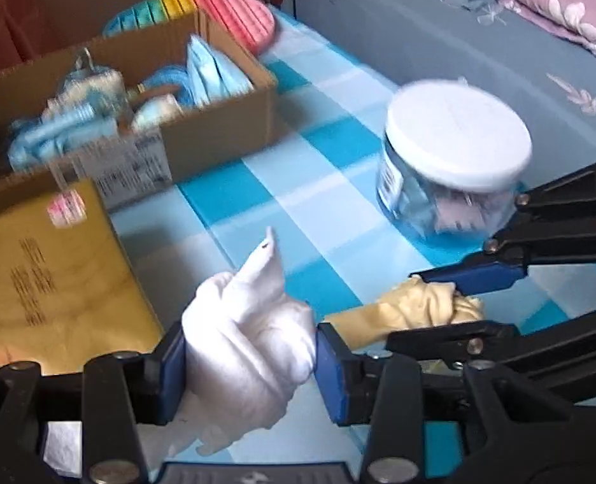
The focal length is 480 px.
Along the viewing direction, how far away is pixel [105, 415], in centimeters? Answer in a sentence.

The camera sees pixel [105, 415] at a depth of 7.5 centimeters.

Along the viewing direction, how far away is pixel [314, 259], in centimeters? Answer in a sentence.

The camera sees pixel [314, 259] at a depth of 30.6 centimeters.

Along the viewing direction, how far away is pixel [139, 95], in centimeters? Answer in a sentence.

The camera sees pixel [139, 95] at a depth of 37.0 centimeters.

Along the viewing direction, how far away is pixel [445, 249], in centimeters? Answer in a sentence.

The camera sees pixel [445, 249] at a depth of 31.5 centimeters.

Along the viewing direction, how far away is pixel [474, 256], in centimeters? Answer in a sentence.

The camera sees pixel [474, 256] at a depth of 21.1 centimeters.

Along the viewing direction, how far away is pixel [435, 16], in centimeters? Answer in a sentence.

The camera sees pixel [435, 16] at a depth of 81.0 centimeters.

